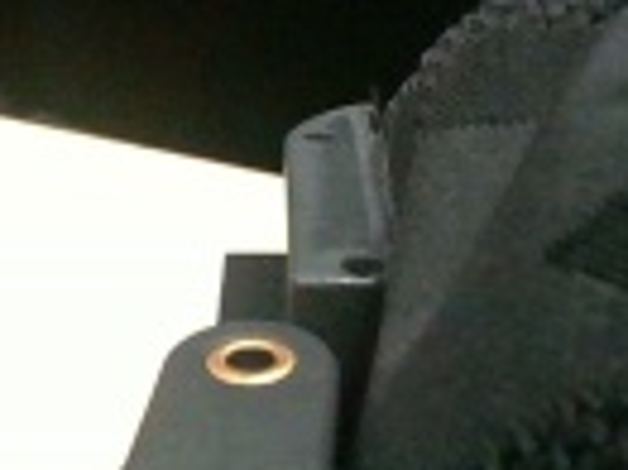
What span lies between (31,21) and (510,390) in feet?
4.151

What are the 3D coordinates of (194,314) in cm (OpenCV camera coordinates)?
(-5.2, 3.4, 45.4)

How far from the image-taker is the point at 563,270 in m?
0.066

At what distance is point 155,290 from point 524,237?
0.411 m

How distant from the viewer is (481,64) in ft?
0.262

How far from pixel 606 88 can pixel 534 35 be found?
12mm

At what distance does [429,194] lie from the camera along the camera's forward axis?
8.3 centimetres

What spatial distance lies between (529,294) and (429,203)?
0.017m

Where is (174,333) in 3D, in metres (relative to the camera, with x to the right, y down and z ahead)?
(-0.059, 0.041, 0.442)

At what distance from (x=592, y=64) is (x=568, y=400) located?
2.1 cm

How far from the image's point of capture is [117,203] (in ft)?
1.756

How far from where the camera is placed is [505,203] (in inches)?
2.81

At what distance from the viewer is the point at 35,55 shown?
50.24 inches

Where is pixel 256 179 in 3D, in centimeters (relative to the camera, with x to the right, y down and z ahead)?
(-3.1, -3.1, 56.4)

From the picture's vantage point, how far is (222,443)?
0.248 feet

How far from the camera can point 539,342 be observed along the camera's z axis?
2.60 inches

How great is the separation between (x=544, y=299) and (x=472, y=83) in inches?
0.85

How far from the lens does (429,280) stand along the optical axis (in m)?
0.078
